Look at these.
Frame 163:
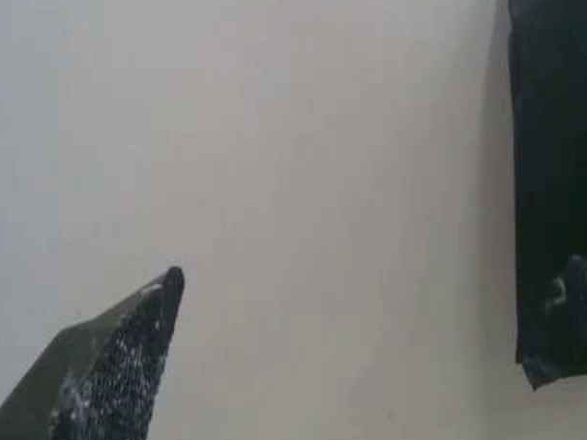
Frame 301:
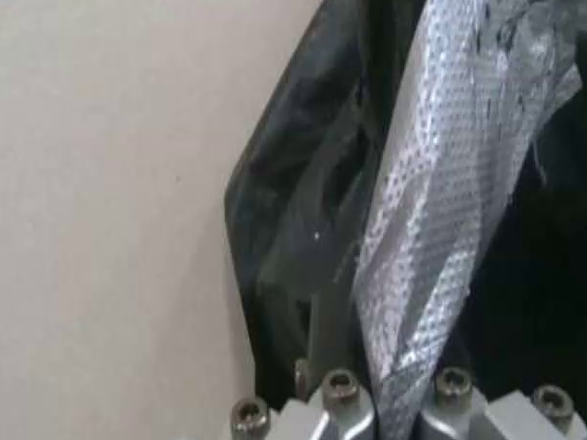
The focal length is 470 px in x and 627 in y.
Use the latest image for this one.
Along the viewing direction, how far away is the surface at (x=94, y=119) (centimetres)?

20.7 centimeters

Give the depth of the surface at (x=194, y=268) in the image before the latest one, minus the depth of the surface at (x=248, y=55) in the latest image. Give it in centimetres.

30.7 centimeters

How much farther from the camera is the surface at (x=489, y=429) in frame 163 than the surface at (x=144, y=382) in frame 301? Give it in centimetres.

28.0 centimeters

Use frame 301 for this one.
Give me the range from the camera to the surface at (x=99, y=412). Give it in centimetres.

23.9 centimeters

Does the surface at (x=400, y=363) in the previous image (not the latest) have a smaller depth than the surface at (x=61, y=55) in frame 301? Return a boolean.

False

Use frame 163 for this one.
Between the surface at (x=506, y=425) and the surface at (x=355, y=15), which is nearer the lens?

The surface at (x=355, y=15)

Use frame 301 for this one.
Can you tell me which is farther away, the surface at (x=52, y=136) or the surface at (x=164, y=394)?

The surface at (x=164, y=394)

